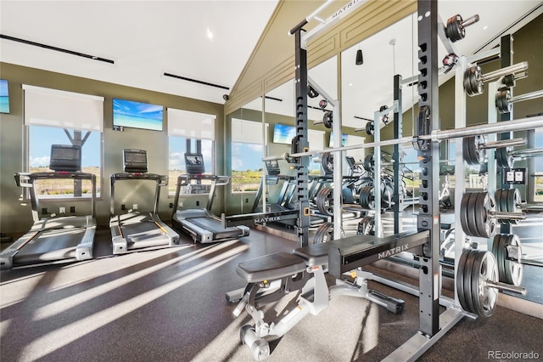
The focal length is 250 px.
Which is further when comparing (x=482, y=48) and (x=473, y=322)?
(x=482, y=48)

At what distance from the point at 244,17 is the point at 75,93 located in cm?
385

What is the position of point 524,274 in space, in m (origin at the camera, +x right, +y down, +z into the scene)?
(2.58, 0.95, 2.51)

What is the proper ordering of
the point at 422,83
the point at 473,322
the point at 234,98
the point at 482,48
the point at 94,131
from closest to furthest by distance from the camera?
the point at 422,83
the point at 473,322
the point at 482,48
the point at 94,131
the point at 234,98

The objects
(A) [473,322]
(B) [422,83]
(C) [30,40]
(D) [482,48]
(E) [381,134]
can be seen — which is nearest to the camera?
(B) [422,83]

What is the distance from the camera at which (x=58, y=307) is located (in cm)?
215

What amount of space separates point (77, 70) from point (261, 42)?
388 centimetres

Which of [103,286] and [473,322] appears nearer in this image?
[473,322]

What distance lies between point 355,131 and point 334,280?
2022 millimetres

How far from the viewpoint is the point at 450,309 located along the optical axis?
1954 mm

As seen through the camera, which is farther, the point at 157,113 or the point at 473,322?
the point at 157,113

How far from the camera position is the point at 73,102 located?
520cm

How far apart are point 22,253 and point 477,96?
535 cm

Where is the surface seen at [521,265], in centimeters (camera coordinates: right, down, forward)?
(219, 74, 216)

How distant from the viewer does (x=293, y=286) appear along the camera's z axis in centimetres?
154

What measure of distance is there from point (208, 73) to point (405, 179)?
503 cm

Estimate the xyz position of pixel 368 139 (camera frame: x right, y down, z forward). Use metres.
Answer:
(1.43, -0.61, 3.63)

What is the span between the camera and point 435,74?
1.51 metres

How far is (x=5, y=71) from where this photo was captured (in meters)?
4.63

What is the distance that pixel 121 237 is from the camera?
12.4 ft

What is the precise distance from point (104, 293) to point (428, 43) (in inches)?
131

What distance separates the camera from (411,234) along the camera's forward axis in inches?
60.3

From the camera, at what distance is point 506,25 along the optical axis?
7.63 ft
